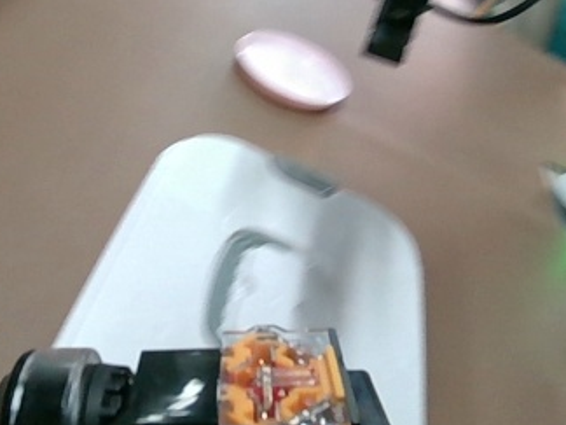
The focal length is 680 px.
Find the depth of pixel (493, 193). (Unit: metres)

1.059

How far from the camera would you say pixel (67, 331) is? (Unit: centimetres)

39.5

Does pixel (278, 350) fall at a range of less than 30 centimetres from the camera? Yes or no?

yes

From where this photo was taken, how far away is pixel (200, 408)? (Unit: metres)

0.124

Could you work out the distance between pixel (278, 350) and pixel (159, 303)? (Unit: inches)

12.2

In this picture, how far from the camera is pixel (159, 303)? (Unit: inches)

17.4

